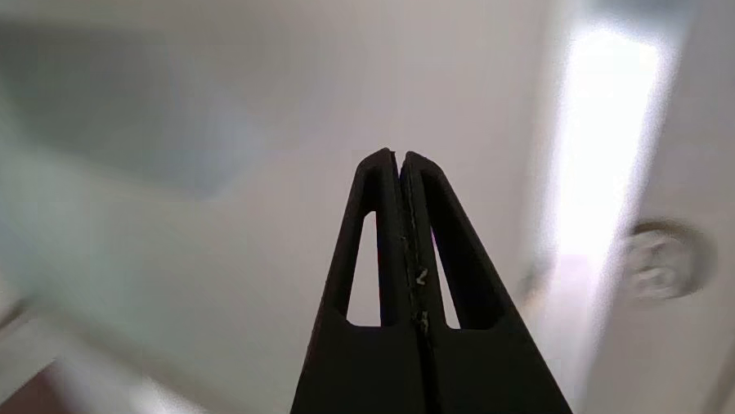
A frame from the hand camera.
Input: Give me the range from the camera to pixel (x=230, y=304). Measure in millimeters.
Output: 430
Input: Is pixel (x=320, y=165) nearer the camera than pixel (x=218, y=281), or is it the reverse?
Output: pixel (x=320, y=165)
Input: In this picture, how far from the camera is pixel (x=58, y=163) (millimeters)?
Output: 440
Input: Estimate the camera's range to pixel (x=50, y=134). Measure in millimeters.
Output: 424
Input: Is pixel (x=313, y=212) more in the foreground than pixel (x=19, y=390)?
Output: yes
